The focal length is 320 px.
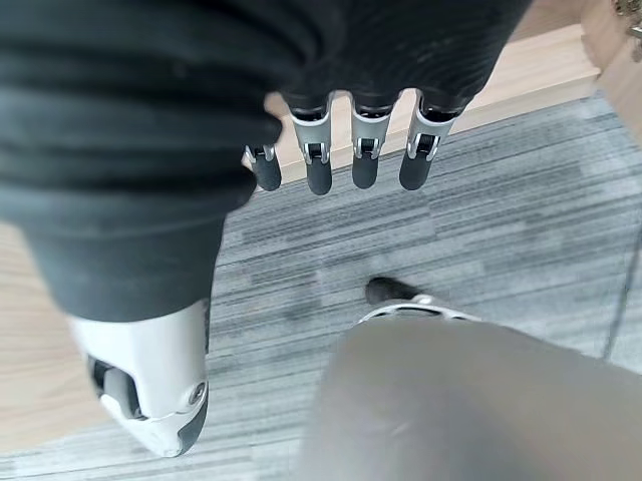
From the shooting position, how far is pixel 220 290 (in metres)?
0.703

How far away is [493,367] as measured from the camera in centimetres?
15.2

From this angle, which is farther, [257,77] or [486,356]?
[486,356]

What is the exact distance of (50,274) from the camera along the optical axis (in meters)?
0.060

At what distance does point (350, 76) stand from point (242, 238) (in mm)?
660

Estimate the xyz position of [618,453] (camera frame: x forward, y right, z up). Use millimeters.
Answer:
(111, 114, -72)

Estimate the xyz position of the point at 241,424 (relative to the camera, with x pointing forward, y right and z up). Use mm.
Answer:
(647, -131, -344)

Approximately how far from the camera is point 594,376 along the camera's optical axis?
0.143m

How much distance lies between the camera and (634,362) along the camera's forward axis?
1.744 ft

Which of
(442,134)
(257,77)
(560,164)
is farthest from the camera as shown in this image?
(560,164)

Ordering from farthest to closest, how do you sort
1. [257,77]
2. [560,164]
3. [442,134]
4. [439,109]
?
[560,164]
[442,134]
[439,109]
[257,77]

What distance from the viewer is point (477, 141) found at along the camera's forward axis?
0.639 metres

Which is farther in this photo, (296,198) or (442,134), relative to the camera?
(296,198)

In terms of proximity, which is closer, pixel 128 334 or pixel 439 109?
pixel 128 334

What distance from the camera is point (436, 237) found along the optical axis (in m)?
0.628

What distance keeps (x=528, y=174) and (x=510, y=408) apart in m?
0.630

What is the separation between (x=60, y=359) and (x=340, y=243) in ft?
1.618

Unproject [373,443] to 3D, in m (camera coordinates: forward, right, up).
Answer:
(0.138, 0.030, -0.081)

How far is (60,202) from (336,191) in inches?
25.90

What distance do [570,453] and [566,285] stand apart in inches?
23.31

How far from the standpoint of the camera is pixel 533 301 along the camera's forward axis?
1.898 feet

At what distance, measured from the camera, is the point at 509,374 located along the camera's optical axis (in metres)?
0.147
